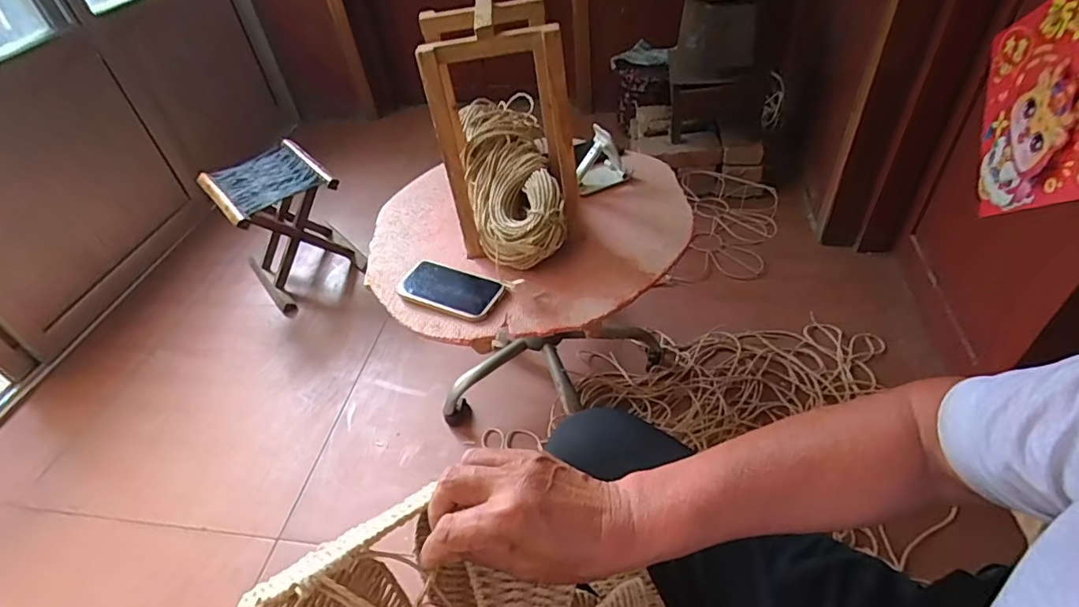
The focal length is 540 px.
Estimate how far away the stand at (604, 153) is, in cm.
99.3
